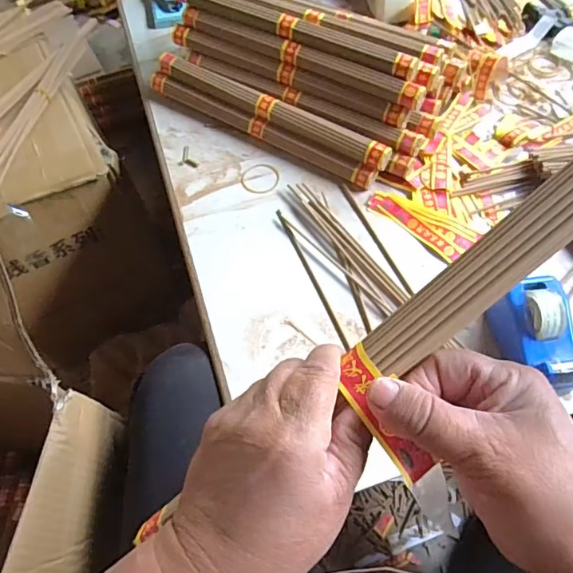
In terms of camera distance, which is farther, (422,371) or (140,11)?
(140,11)

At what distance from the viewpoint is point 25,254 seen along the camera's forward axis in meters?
0.66

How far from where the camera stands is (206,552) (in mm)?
201

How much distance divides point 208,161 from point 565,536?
1.685ft

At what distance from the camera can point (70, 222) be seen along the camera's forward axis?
672mm

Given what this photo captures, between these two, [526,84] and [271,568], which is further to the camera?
[526,84]

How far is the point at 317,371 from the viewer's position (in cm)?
22.2

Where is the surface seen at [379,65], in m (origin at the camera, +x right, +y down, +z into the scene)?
(0.103, -0.244, 0.538)

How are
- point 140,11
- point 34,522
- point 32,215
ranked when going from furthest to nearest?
point 140,11 → point 32,215 → point 34,522

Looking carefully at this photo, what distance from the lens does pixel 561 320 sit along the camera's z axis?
0.41 m

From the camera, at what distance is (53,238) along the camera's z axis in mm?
676

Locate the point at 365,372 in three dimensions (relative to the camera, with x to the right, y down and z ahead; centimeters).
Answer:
(3.7, 4.0, 22.8)

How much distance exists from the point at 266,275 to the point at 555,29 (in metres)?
0.56

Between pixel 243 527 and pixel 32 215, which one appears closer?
pixel 243 527

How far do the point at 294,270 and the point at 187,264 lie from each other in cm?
11.3

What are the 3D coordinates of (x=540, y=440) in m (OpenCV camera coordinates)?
(0.101, 0.061, 0.195)

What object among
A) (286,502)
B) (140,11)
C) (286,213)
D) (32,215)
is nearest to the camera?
(286,502)

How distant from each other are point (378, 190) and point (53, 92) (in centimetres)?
48.9

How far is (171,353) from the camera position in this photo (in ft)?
1.56

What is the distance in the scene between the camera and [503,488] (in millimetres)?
188

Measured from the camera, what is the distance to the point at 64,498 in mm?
441

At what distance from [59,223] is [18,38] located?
1.088 ft

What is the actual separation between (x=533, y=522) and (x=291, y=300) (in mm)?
326
